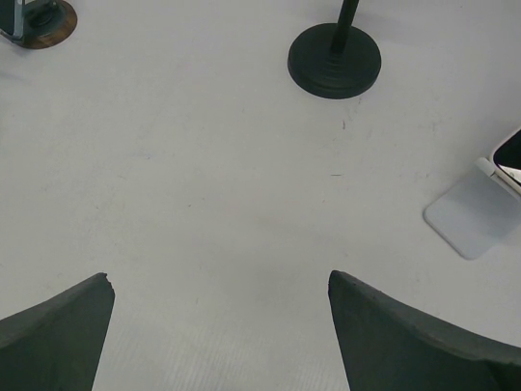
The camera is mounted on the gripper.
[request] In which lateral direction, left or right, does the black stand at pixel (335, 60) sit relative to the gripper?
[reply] right
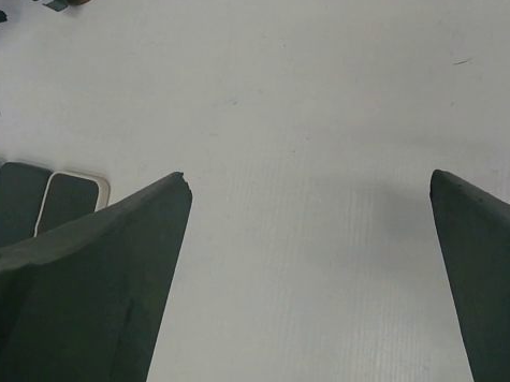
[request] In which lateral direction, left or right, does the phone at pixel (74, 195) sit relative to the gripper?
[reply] left
